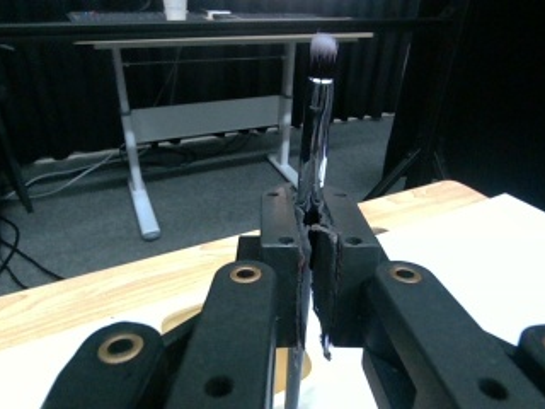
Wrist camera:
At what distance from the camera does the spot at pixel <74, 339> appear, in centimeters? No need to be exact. 33 centimeters
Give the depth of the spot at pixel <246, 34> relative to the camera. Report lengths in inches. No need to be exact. 39 inches
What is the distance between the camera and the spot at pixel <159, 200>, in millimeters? 1678 millimeters
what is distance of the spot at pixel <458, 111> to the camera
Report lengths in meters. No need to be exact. 1.38 meters
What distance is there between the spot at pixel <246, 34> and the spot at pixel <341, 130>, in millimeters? 1580 millimeters
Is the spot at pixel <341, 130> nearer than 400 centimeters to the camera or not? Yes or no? yes
